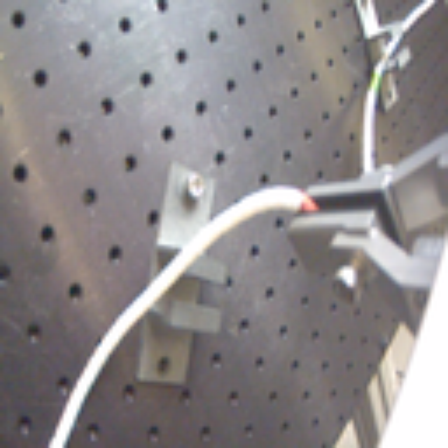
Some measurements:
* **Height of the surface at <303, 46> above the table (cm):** 0.0
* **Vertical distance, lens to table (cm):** 17.5
